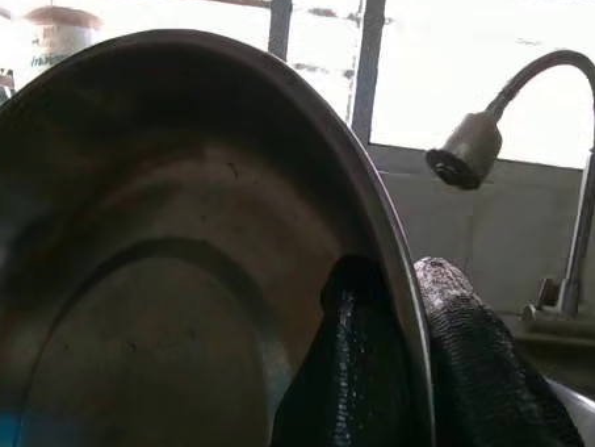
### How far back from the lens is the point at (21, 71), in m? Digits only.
0.808

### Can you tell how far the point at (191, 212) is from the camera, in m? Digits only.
0.152

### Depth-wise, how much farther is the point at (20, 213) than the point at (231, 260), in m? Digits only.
0.027

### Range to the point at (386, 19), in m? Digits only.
0.665

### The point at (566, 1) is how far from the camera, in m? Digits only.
0.692

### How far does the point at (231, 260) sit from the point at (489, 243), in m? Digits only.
0.524

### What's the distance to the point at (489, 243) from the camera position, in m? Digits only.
0.608

